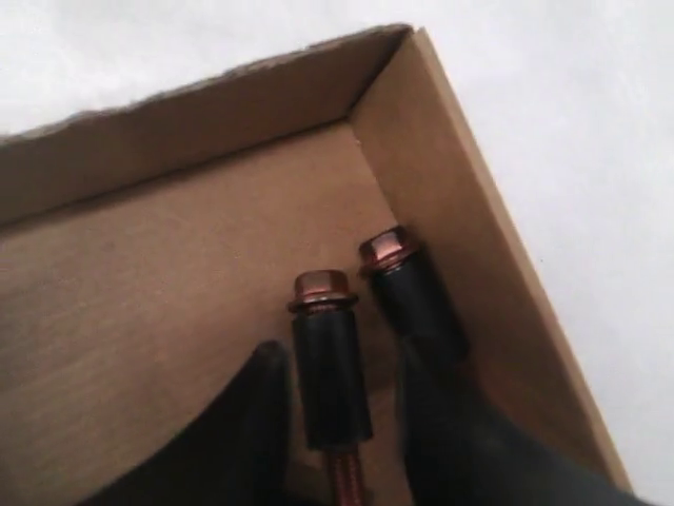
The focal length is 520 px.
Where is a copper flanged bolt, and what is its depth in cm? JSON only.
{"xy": [387, 242], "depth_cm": 15.2}
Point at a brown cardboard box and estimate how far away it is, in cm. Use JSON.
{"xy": [149, 271], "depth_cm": 15.4}
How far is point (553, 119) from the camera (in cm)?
20.4
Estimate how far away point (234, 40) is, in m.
0.18
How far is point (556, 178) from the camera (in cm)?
20.0
